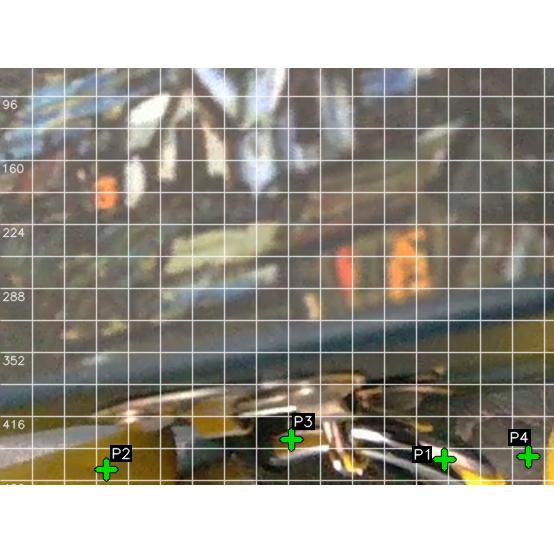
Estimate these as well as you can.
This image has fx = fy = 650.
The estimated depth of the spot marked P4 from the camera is 97 mm.
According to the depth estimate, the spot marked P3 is 96 mm from the camera.
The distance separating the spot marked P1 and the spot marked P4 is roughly 23 mm.
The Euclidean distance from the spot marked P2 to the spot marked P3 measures 26 mm.
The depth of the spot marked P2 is 82 mm.
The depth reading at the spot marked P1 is 82 mm.
